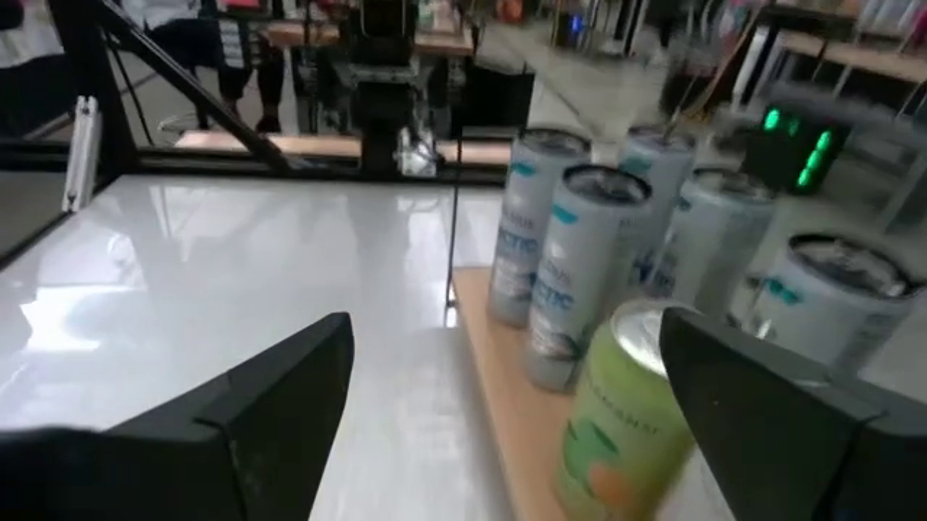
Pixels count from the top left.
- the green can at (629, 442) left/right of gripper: right
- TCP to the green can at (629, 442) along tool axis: 3 in
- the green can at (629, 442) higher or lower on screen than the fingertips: lower
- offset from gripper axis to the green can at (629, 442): 3 in right, 4 in down
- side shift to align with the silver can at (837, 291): 6 in right
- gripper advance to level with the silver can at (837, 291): 4 in
